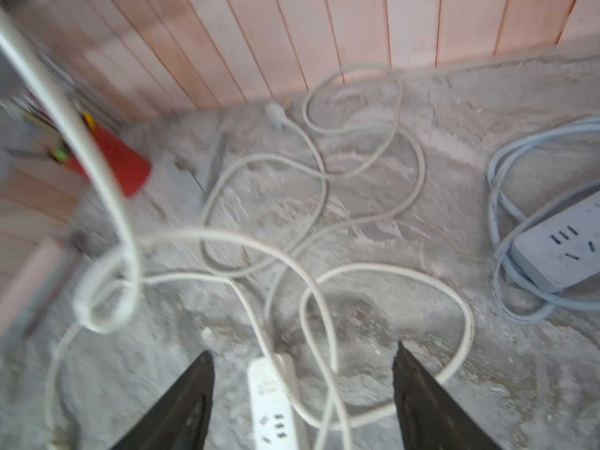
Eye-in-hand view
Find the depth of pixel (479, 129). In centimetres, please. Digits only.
28.9
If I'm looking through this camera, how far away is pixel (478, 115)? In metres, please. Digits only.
0.296
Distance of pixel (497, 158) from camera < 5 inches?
no
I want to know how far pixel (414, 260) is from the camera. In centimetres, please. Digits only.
26.1
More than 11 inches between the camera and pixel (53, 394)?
yes
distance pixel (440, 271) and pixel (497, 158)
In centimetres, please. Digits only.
13.0
